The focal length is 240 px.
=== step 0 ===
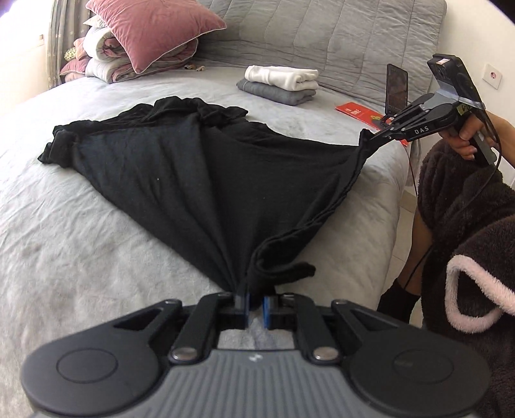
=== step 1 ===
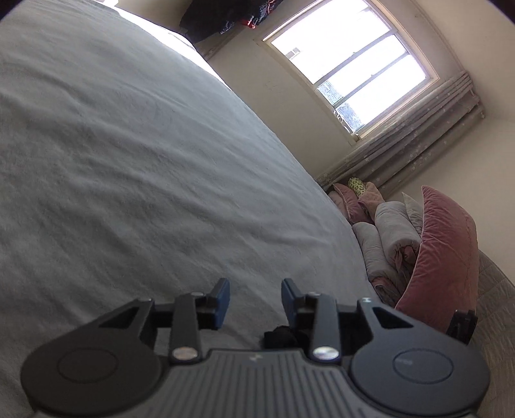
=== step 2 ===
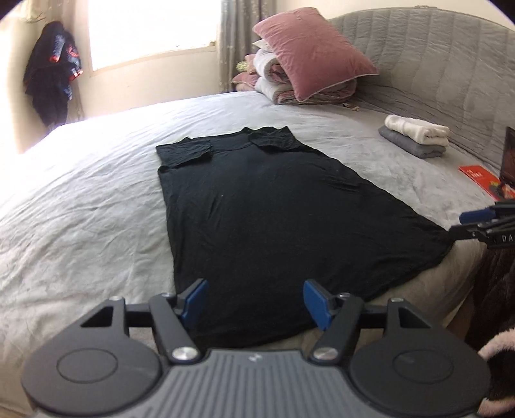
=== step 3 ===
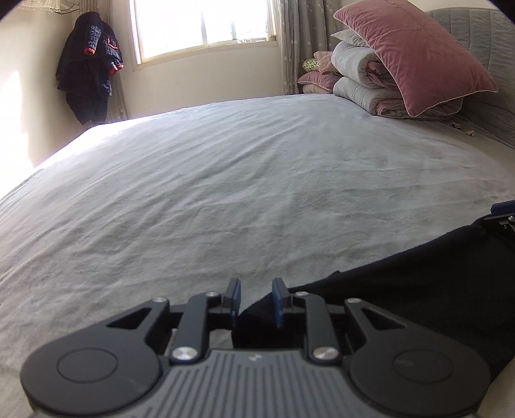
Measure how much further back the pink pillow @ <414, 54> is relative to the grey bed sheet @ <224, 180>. About 0.133 m further away.
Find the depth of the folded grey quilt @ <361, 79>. Looks like 0.744 m.
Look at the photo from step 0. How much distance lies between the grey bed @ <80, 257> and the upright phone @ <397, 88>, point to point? Roughly 0.771 m.
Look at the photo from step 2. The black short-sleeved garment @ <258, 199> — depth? Somewhere near 0.364 m.
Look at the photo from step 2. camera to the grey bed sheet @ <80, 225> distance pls Depth: 0.325 m.
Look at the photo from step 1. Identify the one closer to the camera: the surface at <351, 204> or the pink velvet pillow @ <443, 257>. the pink velvet pillow @ <443, 257>
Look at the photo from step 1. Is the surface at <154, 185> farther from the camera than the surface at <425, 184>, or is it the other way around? The more distant is the surface at <425, 184>.
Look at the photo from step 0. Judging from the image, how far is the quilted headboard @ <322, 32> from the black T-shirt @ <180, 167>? It's about 0.856 m.
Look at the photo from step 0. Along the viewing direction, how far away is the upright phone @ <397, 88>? 0.507 m from the camera.
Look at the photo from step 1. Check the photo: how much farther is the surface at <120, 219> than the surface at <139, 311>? By about 0.076 m.
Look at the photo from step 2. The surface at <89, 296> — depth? It's about 0.216 m away.
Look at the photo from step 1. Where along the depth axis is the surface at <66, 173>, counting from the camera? About 0.130 m.
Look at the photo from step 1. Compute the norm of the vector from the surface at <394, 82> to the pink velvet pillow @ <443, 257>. Roughly 2.173 m in a straight line.
